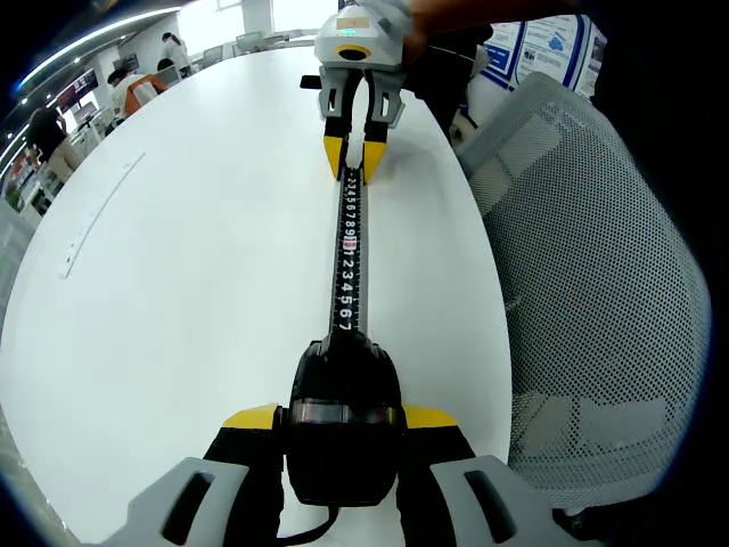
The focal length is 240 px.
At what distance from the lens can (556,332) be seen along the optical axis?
6.41 inches

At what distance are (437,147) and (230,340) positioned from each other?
0.34 meters

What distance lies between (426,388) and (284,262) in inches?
5.89

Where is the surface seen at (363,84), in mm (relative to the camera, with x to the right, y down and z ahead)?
(28, -478, 412)

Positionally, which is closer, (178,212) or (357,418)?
(357,418)

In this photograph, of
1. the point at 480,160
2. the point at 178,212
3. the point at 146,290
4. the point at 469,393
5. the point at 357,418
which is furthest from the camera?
the point at 480,160

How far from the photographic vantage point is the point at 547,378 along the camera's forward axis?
0.16m

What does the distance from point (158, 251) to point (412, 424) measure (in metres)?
0.29

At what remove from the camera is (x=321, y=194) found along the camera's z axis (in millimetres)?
232

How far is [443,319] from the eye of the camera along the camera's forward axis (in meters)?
0.18

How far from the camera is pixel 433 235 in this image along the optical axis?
8.30 inches

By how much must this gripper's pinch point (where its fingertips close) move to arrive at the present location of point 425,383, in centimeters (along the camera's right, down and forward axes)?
(4.8, 0.8, 4.1)

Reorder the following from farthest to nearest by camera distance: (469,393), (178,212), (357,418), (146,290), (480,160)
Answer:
(480,160) > (178,212) > (146,290) > (469,393) > (357,418)

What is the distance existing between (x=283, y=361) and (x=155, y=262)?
189mm

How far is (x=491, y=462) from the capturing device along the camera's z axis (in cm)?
5.2

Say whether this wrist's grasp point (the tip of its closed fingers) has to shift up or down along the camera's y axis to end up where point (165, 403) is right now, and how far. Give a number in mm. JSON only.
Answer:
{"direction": "down", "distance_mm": 38}

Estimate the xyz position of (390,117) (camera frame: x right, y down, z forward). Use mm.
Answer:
(38, -171, 194)

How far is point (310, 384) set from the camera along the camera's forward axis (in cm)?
8.7

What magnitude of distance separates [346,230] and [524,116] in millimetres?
305

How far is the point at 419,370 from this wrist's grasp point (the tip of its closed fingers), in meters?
0.06

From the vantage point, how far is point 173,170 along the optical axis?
0.905 feet

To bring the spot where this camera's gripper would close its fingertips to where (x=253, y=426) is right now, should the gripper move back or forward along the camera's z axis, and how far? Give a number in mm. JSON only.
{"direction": "back", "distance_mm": 36}

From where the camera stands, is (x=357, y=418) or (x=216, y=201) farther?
(x=216, y=201)

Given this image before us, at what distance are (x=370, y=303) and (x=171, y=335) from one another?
177 millimetres

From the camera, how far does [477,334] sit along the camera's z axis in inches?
6.75

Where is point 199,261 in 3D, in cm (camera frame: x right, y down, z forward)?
(-14.7, -2.7, 19.9)

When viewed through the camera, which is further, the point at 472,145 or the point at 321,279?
the point at 472,145
